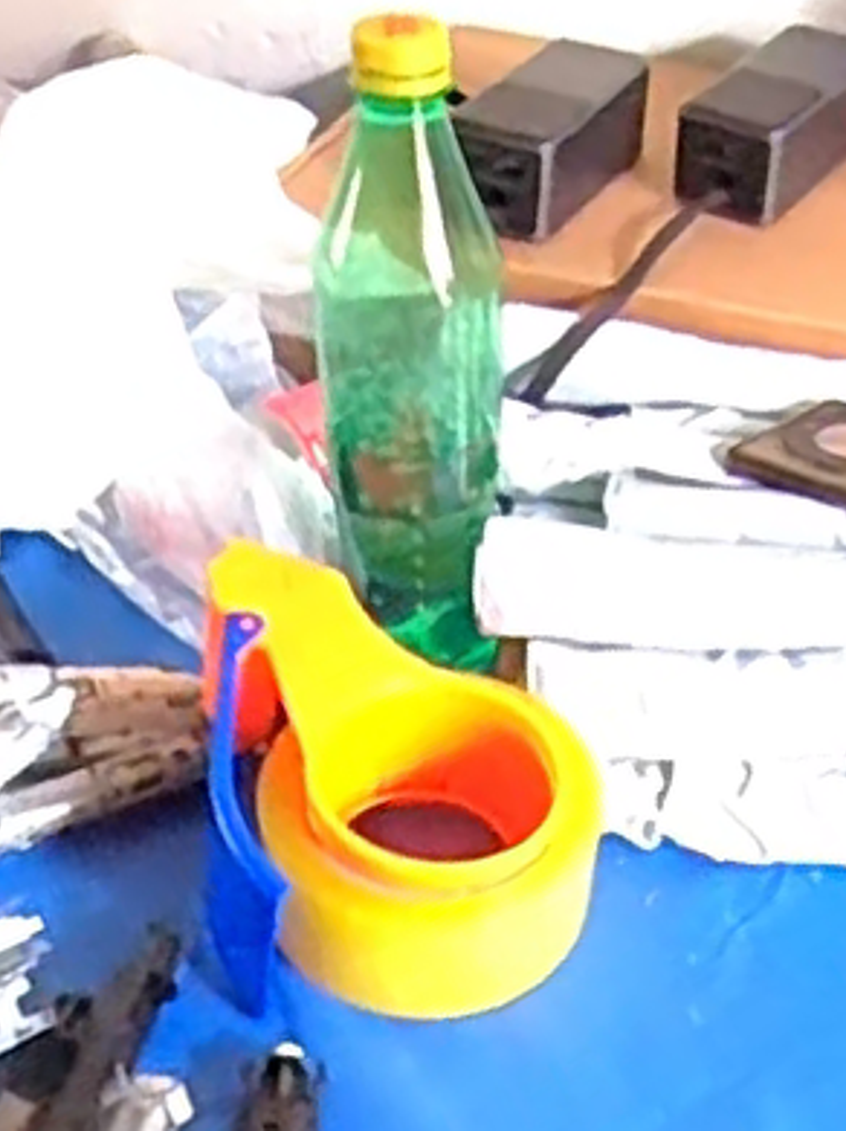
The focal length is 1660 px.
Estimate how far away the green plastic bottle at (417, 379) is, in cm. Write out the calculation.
Edge pixels: (409, 12), (405, 647)
True size ≈ 21.2 cm
Size in the image = √((409 - 405)² + (647 - 12)²) = 635 px
Distance = focal length × true size / size in the image = 1660 × 21.2 / 635 = 55.4 cm
